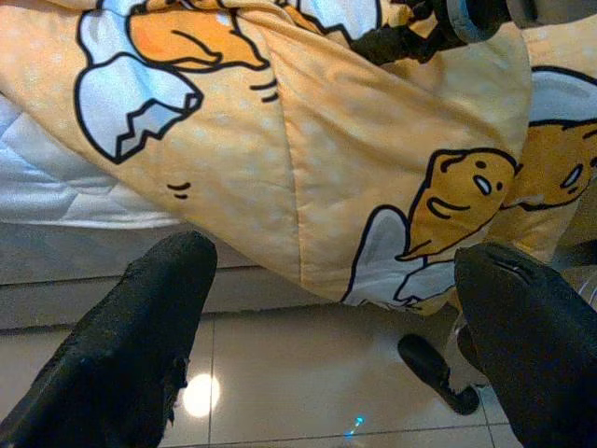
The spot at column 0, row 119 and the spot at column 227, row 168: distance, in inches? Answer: 9.6 inches
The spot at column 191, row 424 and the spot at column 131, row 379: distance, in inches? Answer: 32.5 inches
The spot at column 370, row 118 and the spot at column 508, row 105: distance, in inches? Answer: 5.2 inches
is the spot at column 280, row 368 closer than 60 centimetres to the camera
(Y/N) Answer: N
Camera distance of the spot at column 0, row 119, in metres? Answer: 0.388 metres
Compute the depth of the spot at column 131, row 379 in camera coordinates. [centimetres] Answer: 6.1 centimetres
